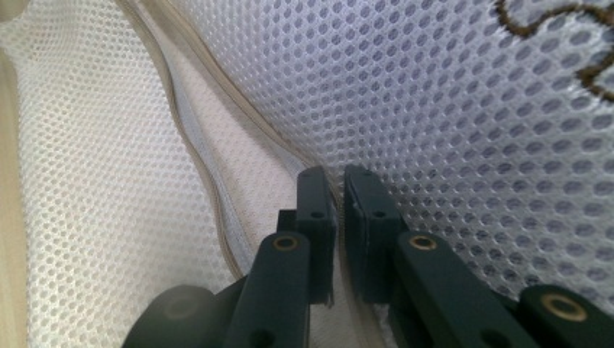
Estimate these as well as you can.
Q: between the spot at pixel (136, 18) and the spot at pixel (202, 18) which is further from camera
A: spot at pixel (136, 18)
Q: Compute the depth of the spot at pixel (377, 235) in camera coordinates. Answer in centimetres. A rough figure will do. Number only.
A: 8
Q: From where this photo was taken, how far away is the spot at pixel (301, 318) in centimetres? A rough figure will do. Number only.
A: 5
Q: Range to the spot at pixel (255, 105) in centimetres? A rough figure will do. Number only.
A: 14
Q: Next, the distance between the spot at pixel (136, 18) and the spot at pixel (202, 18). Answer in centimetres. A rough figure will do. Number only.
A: 5
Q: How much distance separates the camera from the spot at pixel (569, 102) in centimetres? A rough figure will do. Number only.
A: 6
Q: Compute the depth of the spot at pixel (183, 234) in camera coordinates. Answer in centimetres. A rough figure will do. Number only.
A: 12
